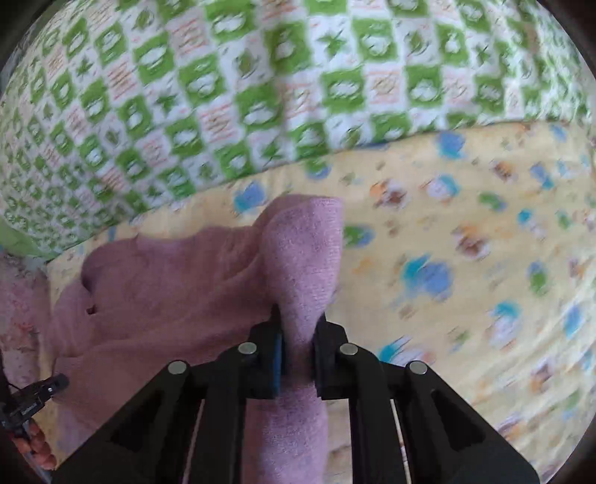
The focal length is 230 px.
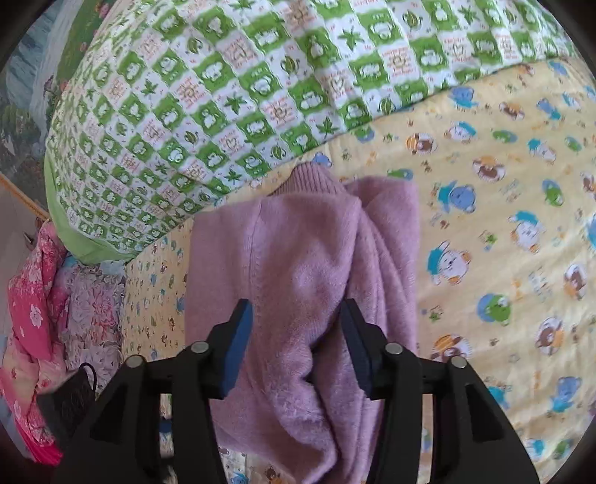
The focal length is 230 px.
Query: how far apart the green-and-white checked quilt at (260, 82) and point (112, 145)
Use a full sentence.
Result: The distance of the green-and-white checked quilt at (260, 82) from point (112, 145) is about 246 mm.
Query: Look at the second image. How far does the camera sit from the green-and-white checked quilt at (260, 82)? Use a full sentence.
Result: By my estimate, the green-and-white checked quilt at (260, 82) is 207 mm from the camera.
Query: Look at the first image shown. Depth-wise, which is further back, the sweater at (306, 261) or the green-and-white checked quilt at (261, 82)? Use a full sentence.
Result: Of the two, the sweater at (306, 261) and the green-and-white checked quilt at (261, 82), the farther is the green-and-white checked quilt.
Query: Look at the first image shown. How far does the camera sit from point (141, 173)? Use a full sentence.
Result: The depth of point (141, 173) is 210 mm.
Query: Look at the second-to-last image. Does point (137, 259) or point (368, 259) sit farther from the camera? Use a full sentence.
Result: Of point (137, 259) and point (368, 259), the one with the larger depth is point (137, 259).
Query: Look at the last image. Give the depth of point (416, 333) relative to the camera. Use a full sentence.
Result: The camera sees point (416, 333) at a depth of 151 mm.
